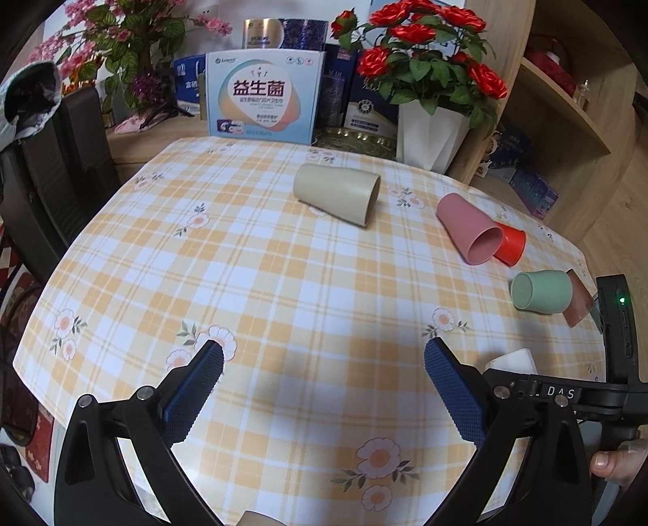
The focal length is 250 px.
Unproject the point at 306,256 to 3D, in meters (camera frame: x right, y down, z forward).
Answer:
(-0.018, -0.014, 0.284)

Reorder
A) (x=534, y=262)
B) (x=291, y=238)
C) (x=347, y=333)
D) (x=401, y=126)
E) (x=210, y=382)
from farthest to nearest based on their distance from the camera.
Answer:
(x=401, y=126) > (x=534, y=262) > (x=291, y=238) > (x=347, y=333) > (x=210, y=382)

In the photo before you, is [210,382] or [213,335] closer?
[210,382]

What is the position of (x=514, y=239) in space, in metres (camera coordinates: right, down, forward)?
(0.301, -0.046, 0.304)

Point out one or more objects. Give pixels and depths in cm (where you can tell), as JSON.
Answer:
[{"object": "dark chair", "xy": [53, 162]}, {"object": "wooden shelf", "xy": [567, 101]}, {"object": "white cup", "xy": [512, 361], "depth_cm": 16.4}, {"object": "printed box", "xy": [263, 103], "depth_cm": 46.8}, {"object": "beige cup", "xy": [336, 194], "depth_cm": 29.4}]

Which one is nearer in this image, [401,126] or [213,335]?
[213,335]

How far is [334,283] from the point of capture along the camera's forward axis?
0.874ft

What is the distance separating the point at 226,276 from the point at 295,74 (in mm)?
456

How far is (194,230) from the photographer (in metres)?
0.28

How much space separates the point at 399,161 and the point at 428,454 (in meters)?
0.57

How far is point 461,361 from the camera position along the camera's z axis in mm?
224

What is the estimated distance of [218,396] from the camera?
0.17m

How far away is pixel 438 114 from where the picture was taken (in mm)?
364

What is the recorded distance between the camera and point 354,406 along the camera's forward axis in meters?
0.19

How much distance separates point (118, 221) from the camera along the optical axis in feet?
0.91

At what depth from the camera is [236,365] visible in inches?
7.64

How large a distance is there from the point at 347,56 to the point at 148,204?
1.950 ft

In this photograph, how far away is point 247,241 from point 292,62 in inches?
16.40
